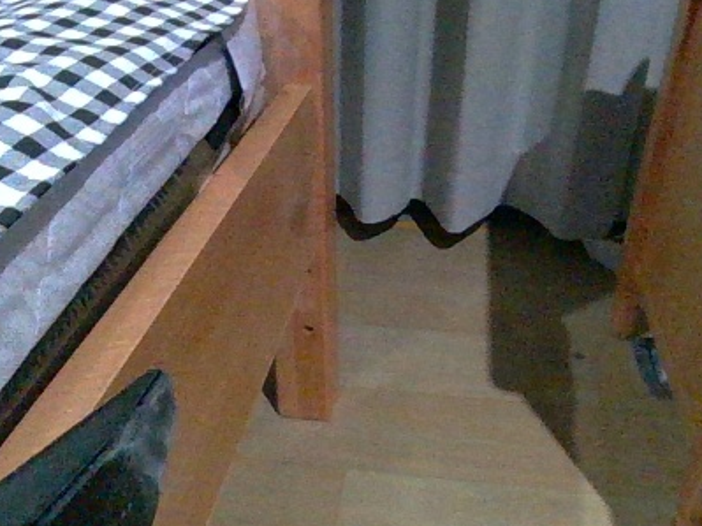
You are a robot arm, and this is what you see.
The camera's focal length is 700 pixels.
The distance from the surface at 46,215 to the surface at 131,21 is 0.157 meters.
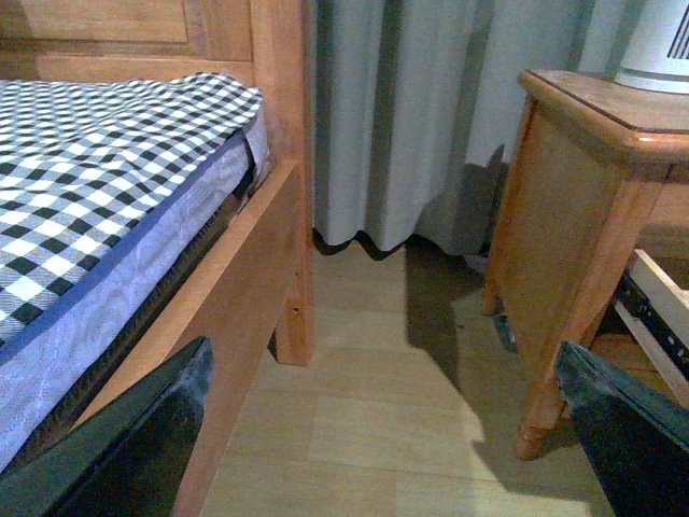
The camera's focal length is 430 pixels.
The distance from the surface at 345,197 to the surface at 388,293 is 0.240 meters.
